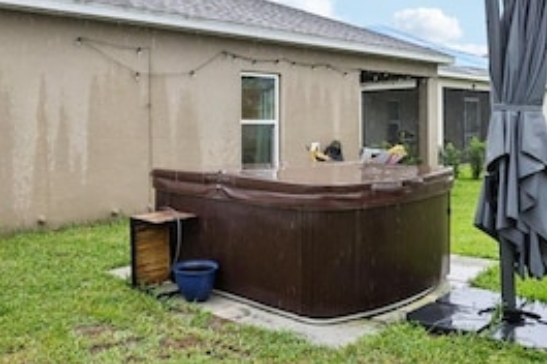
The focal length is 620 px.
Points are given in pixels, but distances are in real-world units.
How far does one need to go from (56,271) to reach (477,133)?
1765cm

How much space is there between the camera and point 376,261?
476cm

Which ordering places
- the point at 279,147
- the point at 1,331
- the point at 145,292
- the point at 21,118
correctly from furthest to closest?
the point at 279,147 → the point at 21,118 → the point at 145,292 → the point at 1,331

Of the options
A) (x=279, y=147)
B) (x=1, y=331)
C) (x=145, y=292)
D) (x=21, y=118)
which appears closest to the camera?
(x=1, y=331)

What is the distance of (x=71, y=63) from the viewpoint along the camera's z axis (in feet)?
25.3

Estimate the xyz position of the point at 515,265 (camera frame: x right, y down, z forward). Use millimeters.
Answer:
(1606, 545, 4460)

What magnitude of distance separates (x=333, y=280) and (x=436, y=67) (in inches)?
441

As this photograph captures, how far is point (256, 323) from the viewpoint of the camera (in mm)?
4535

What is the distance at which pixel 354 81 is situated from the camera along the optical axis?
466 inches

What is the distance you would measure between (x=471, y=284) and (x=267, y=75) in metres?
5.46

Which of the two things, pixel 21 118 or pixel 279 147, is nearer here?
pixel 21 118

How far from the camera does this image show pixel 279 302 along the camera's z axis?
15.5ft

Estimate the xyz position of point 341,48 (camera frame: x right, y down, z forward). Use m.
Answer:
(1.19, -2.41, 11.20)

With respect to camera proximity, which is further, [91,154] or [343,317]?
[91,154]

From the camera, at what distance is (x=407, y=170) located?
5.57 metres

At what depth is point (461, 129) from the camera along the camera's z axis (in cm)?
2090

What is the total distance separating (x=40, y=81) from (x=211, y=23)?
8.76 ft

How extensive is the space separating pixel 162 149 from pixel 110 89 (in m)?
1.17

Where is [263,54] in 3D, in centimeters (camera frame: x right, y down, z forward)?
(-19, -208, 1003)

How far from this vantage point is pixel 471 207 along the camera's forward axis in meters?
10.3

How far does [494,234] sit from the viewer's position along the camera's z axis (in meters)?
4.35

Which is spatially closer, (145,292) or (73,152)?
(145,292)

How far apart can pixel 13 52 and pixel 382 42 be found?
301 inches
